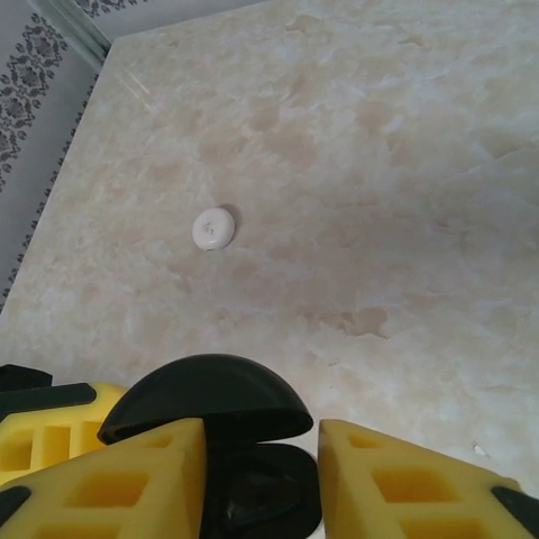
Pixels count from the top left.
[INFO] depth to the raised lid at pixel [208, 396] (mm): 93
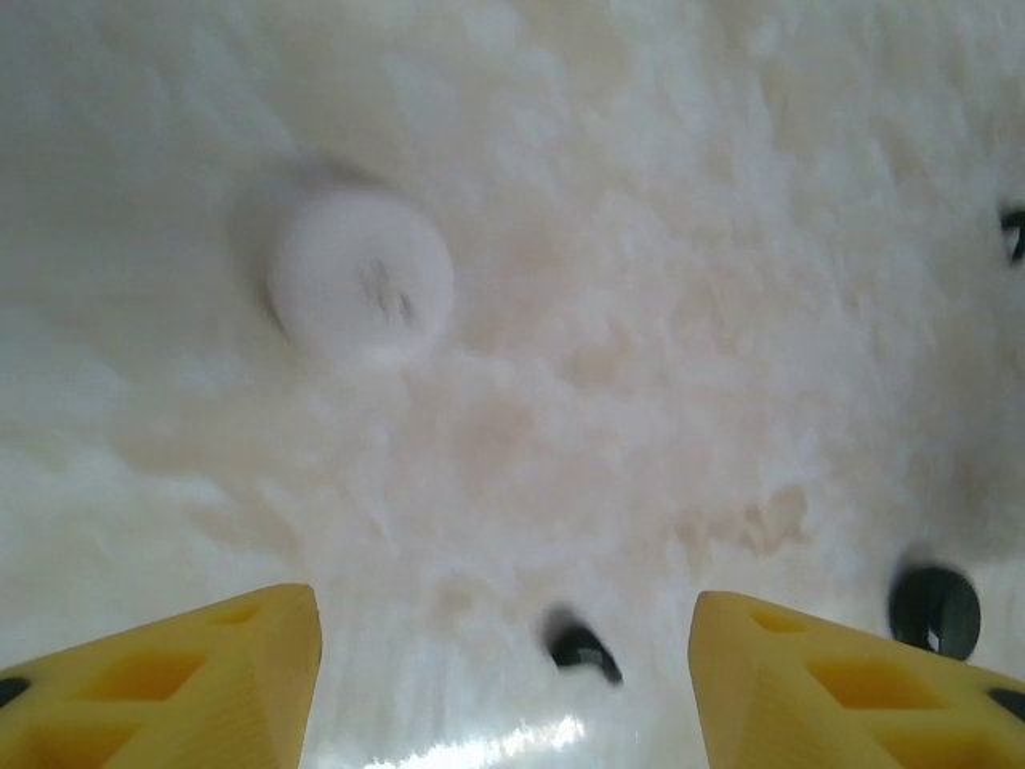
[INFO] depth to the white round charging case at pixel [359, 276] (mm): 160
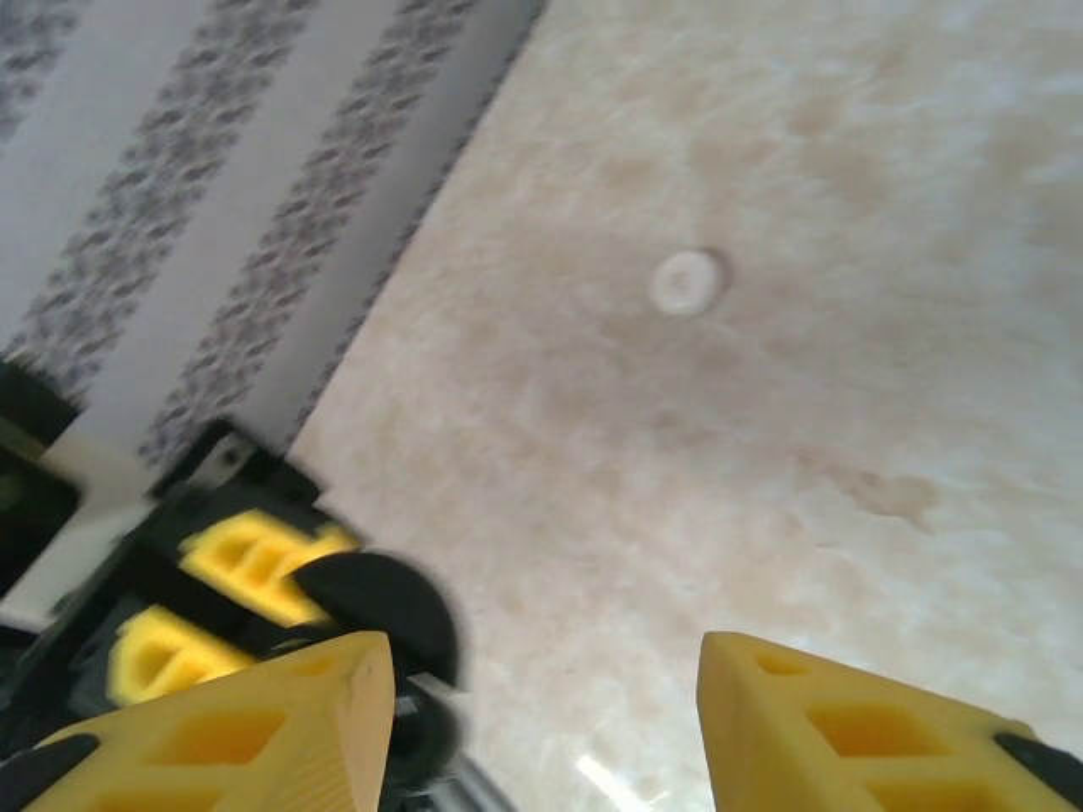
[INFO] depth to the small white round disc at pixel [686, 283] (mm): 456
